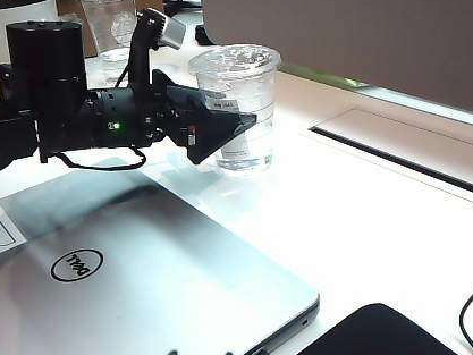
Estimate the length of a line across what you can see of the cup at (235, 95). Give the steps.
Real size ≈ 13.6 cm
Opposite edges: (235, 44), (235, 170)
Size in pixels = 170 − 44 = 126 px
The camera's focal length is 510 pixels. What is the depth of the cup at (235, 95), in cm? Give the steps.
Depth = focal length × real size ÷ size in pixels = 510 × 13.6 ÷ 126 = 55.0 cm
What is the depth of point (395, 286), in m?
0.393
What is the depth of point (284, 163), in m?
0.583
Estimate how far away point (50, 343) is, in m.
0.343
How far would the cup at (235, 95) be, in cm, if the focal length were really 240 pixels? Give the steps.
Depth = focal length × real size ÷ size in pixels = 240 × 13.6 ÷ 126 = 25.9 cm
